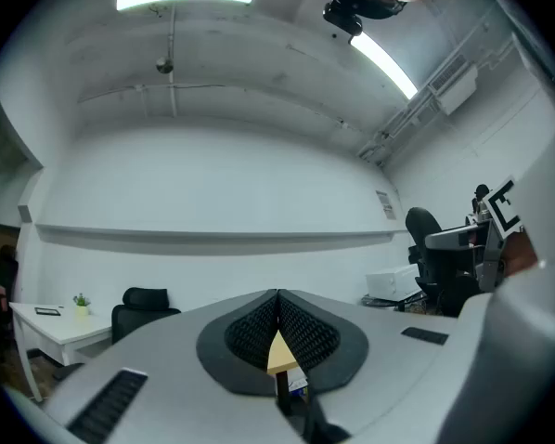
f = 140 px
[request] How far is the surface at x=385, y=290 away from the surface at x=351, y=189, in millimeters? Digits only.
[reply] 1418
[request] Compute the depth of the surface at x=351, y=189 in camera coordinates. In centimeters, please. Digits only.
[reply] 188.6
